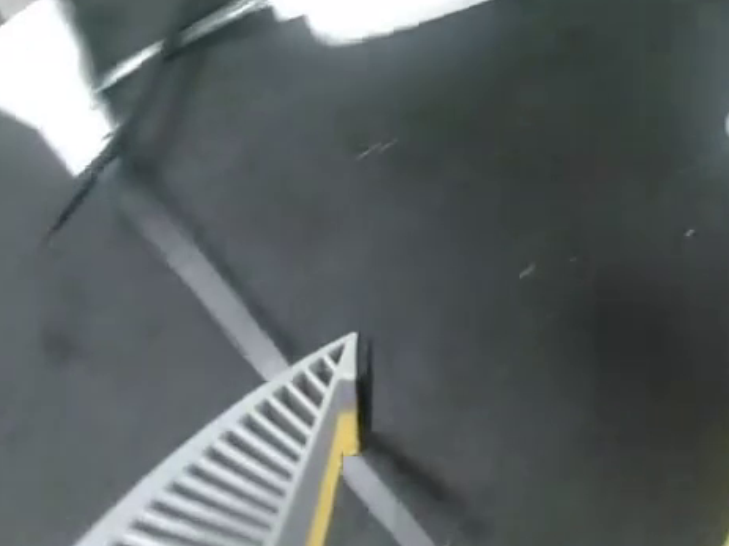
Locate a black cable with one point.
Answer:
(151, 95)

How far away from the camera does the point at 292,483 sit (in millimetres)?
95

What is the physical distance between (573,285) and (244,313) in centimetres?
8.5

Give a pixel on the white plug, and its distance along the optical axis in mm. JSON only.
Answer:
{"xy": [16, 49], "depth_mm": 197}

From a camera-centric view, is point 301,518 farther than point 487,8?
No

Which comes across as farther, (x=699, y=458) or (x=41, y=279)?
(x=41, y=279)

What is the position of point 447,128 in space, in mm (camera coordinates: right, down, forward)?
(21, -37, 181)

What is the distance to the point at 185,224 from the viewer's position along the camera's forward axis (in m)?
0.191

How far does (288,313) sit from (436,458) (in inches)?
2.09

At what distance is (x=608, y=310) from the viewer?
0.576 ft

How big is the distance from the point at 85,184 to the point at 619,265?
5.53 inches

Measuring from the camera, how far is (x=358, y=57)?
0.601ft

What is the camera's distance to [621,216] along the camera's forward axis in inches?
6.89

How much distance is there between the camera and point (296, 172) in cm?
18.7

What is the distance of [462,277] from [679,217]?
5.5 centimetres

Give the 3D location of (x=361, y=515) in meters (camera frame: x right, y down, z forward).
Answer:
(-0.001, 0.062, 0.187)

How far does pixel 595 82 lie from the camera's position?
0.175m

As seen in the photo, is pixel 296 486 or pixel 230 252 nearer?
pixel 296 486

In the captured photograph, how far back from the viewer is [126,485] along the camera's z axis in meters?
0.196
